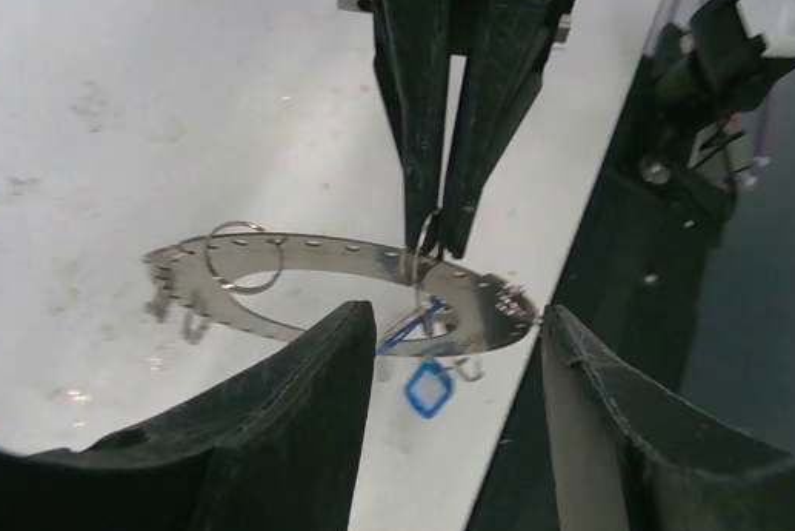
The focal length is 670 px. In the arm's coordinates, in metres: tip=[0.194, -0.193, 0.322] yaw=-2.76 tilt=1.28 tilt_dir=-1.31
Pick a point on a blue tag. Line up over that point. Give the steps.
Blue tag: at (431, 385)
Where the gripper would land: (283, 429)
Error right in the image ≈ 0.098 m
Error up in the image ≈ 0.035 m
Image right, in the arm's axes = (cos(yaw), sin(yaw)) = (cos(-2.76), sin(-2.76)) = (-0.928, -0.372)
Image up, in the arm's axes = (-sin(yaw), cos(yaw)) = (0.372, -0.928)
Move = error right × image right + error up × image up = 0.098 × (-0.928, -0.372) + 0.035 × (0.372, -0.928) = (-0.078, -0.069) m
New position = tip + move = (0.194, -0.193) + (-0.078, -0.069) = (0.116, -0.262) m
Distance to move = √((-0.078)² + (-0.069)²) = 0.104 m
Lined up already (within 0.02 m)? 0.104 ≥ 0.02, so no
